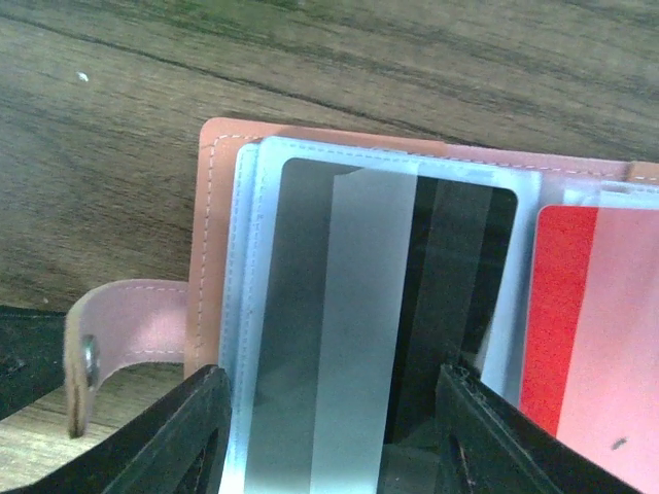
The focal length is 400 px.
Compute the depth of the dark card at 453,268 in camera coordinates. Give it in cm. 9.2 cm
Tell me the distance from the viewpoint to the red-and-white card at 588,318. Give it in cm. 9.2 cm
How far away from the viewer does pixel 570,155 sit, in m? 0.098 m
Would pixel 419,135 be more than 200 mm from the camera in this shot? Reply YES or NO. NO
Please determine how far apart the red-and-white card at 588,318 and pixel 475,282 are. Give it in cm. 2.8 cm
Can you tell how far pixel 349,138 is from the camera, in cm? 9.8 cm
